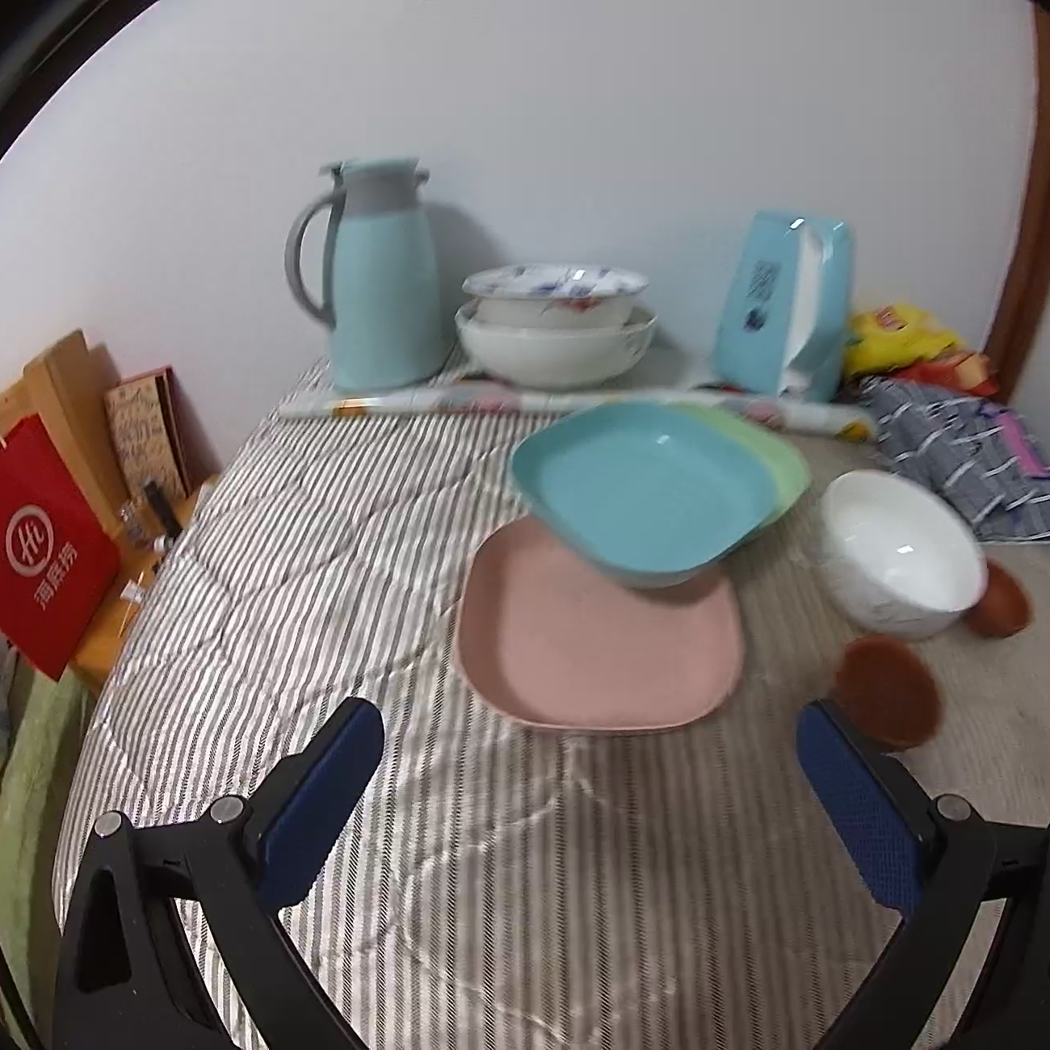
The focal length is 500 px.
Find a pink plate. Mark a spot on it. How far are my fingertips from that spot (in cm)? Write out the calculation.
Where the fingertips would meet: at (591, 690), depth ≈ 13.1 cm
Pink plate: at (569, 650), depth ≈ 26.0 cm
Ahead = object depth - fingertip depth = 26.0 - 13.1 = 12.9 cm
Right of the fingertips ≈ -1.1 cm
Down from the fingertips ≈ 1.3 cm
Total distance = √(ahead² + right² + down²) = √(12.9² + (-1.1)² + 1.3²) = 13.0 cm
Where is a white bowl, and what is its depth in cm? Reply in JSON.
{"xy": [902, 563], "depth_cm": 30.4}
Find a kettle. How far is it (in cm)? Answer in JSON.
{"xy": [381, 315], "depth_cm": 39.9}
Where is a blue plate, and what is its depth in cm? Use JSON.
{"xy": [650, 493], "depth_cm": 30.2}
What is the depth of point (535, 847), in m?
0.19
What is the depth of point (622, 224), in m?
0.47
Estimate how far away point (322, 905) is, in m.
0.16
